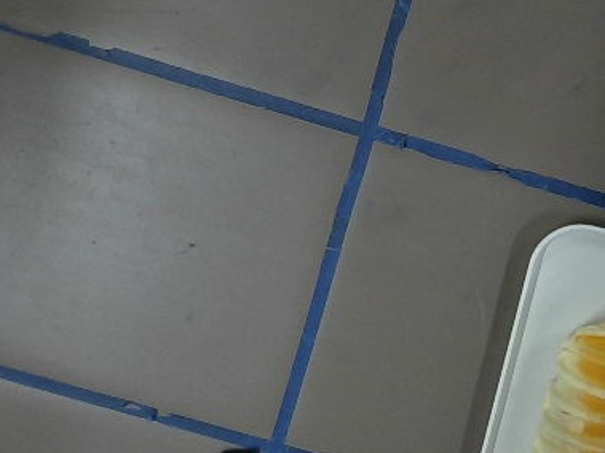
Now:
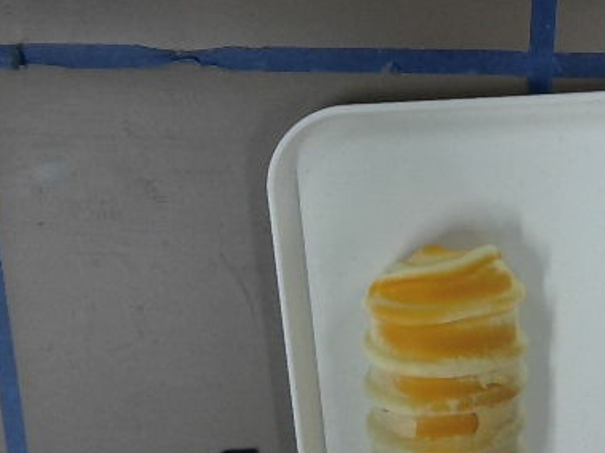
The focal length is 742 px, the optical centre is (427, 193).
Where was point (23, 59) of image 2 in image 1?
[405, 144]
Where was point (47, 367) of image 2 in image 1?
[339, 332]
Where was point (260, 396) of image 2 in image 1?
[468, 385]
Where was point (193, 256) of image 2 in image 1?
[460, 287]
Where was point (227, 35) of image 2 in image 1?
[531, 165]
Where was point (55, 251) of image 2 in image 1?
[375, 261]
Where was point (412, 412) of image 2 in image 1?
[586, 417]
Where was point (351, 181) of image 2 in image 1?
[574, 268]
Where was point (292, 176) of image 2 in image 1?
[541, 256]
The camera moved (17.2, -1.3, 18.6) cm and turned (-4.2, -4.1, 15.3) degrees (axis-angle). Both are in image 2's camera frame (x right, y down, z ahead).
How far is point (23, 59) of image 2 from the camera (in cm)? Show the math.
Same point in image 1: (405, 144)
Lens distortion: small
Corrected for the turn = (405, 144) rotated by (4.2, 4.1, -15.3) degrees = (438, 90)
Parallax in x = 438 - 23 = 415 px
Pixels from centre = 438 - 427 = 11 px
Depth = (focal length * move right - pixels from centre * move ahead) / parallax = (742 * 17.2 - 11 * 18.6) / 415 = (12762.4 - 204.6) / 415 = 12557.8 / 415 = 30.3 cm
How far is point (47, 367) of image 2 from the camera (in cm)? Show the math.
Same point in image 1: (339, 332)
Lens distortion: small
Corrected for the turn = (339, 332) rotated by (4.2, 4.1, -15.3) degrees = (425, 287)
Parallax in x = 425 - 47 = 378 px
Pixels from centre = 425 - 427 = -2 px
Depth = (focal length * move right - pixels from centre * move ahead) / parallax = (742 * 17.2 - (-2) * 18.6) / 378 = (12762.4 - (-37.2)) / 378 = 12799.6 / 378 = 33.9 cm
